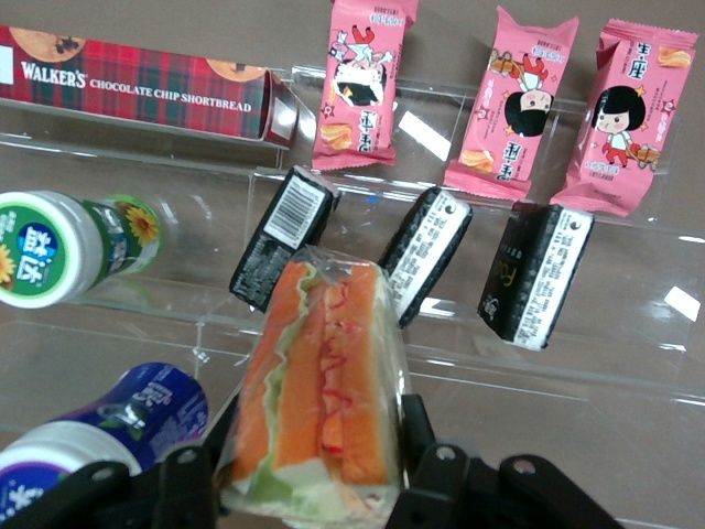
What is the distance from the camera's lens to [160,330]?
1.219 ft

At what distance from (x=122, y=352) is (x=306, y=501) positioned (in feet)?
1.096

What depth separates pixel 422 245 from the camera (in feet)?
0.695

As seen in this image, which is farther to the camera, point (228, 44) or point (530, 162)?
point (228, 44)

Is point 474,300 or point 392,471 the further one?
point 474,300

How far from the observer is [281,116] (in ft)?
0.886

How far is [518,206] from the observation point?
244 millimetres

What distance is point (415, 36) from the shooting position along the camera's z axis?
0.331 meters

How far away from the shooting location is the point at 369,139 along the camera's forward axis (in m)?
0.281

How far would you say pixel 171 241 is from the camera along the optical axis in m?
0.357

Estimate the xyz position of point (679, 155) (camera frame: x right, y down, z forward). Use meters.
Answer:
(0.255, -0.087, 0.333)

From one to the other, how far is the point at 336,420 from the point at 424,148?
0.269 m

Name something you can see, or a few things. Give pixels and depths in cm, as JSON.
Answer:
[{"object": "sandwich", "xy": [321, 375], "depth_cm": 12.9}]

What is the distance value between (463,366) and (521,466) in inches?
10.85

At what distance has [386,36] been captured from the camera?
0.884 ft

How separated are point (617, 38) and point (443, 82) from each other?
0.387ft

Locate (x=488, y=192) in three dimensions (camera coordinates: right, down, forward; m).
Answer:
(0.091, -0.050, 0.294)

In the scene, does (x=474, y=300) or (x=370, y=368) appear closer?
(x=370, y=368)
